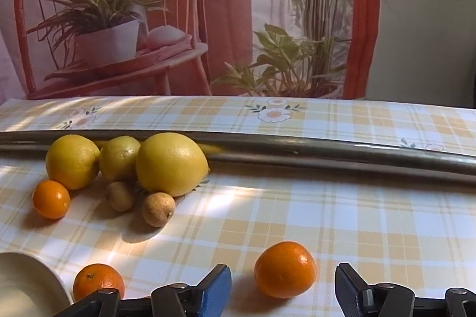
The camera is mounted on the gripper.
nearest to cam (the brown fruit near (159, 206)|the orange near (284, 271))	the orange
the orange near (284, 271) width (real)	0.039m
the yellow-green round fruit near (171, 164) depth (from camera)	0.253m
